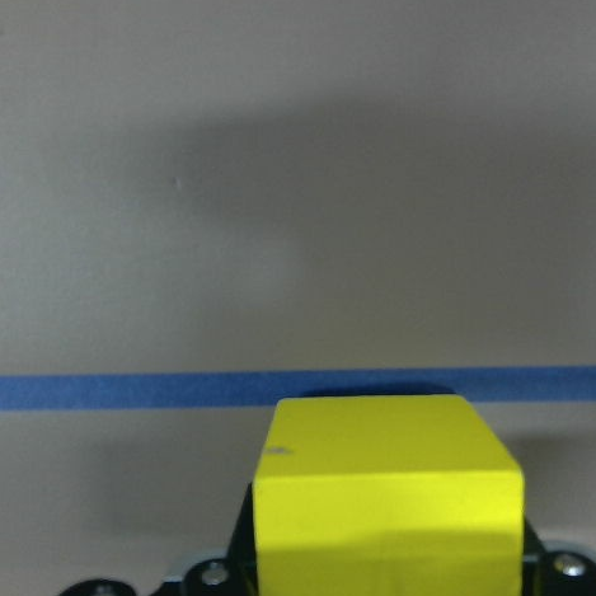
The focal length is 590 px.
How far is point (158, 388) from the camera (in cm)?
16.3
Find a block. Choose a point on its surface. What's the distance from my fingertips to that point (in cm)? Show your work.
Where the fingertips would meet: pixel (373, 512), depth ≈ 16.0 cm
Block: pixel (390, 496), depth ≈ 10.9 cm
Ahead = object depth - fingertip depth = 10.9 - 16.0 = -5.1 cm
Right of the fingertips ≈ -0.1 cm
Down from the fingertips ≈ -2.1 cm
Distance = √(ahead² + right² + down²) = √((-5.1)² + (-0.1)² + (-2.1)²) = 5.5 cm
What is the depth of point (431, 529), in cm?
10.9
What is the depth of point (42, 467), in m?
0.166
